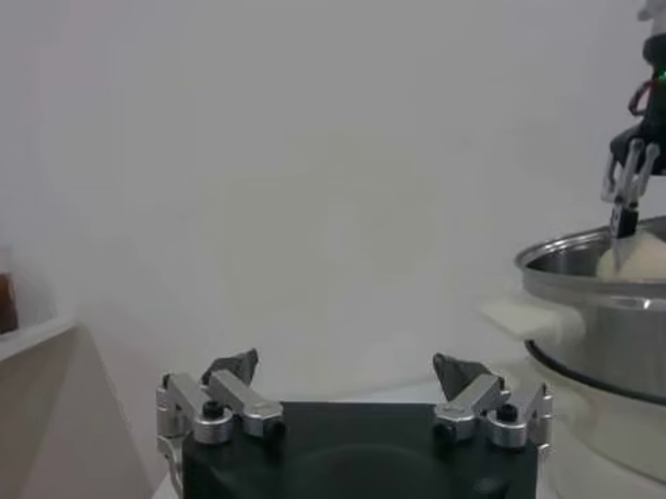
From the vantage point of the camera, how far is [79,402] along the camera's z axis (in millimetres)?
712

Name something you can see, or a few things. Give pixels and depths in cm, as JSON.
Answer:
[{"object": "held baozi", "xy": [650, 261], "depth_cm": 36.3}]

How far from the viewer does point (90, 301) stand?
0.69 meters

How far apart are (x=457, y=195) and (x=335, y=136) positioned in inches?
7.86

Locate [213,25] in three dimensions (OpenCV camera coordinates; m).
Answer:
(-0.170, -0.319, 0.638)

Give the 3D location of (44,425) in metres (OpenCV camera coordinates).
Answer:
(-0.473, 0.287, 0.717)

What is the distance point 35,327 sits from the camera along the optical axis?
0.66 metres

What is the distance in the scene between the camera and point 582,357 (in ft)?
0.97

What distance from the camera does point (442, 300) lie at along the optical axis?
0.68m

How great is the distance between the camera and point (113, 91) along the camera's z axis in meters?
0.65

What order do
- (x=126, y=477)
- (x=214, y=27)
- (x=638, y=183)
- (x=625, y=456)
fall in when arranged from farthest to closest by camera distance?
(x=126, y=477)
(x=214, y=27)
(x=638, y=183)
(x=625, y=456)

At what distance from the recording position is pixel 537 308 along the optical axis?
319 millimetres

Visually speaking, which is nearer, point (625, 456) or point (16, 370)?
point (625, 456)

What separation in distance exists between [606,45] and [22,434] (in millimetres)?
1075

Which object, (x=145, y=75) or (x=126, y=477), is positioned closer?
(x=145, y=75)

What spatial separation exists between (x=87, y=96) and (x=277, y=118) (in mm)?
282

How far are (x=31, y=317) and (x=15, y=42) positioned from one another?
410mm

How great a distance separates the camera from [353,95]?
648mm
